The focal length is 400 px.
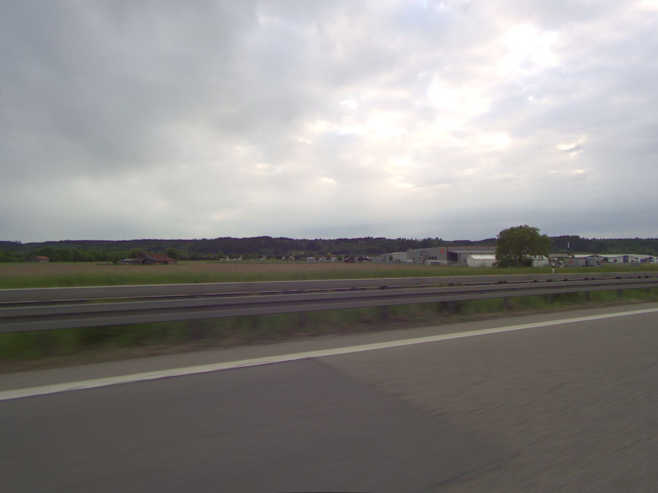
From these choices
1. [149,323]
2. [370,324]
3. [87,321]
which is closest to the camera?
[87,321]

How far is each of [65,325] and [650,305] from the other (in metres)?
14.6

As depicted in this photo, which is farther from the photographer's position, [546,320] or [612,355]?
[546,320]

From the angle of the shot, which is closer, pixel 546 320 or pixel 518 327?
pixel 518 327

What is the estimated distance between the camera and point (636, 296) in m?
13.6

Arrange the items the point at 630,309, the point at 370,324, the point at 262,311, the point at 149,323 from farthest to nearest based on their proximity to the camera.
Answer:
the point at 630,309, the point at 370,324, the point at 262,311, the point at 149,323

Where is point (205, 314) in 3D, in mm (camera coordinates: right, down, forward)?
(-1933, 1016, 6321)

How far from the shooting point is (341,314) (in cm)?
873

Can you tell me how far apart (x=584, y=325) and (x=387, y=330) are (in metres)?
4.34

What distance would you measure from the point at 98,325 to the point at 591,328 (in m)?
8.85

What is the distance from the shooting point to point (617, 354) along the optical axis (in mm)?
6066

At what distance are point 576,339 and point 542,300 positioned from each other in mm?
4796

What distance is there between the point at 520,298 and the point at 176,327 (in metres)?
9.39

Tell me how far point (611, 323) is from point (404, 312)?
175 inches

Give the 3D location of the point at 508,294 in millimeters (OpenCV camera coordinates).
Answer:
(4533, 1158, 10212)

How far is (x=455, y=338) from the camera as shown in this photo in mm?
6987

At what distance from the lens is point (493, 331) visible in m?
7.75

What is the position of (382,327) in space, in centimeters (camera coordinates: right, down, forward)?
(104, 153, 794)

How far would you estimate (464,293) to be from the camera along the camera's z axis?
948cm

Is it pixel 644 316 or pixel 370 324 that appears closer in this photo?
pixel 370 324

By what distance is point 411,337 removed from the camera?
23.1ft

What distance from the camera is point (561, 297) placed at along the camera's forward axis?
11.9 m

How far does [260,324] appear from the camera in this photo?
7218 mm
